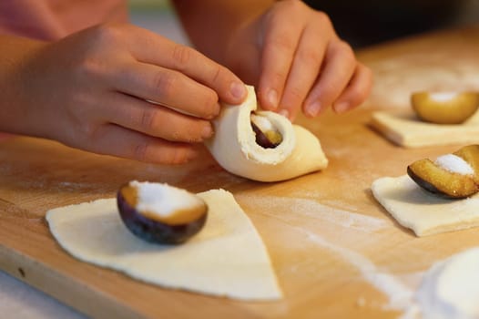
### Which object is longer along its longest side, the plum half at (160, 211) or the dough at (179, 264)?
dough

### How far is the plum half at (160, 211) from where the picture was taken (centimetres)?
46.2

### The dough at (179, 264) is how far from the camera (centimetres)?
45.4

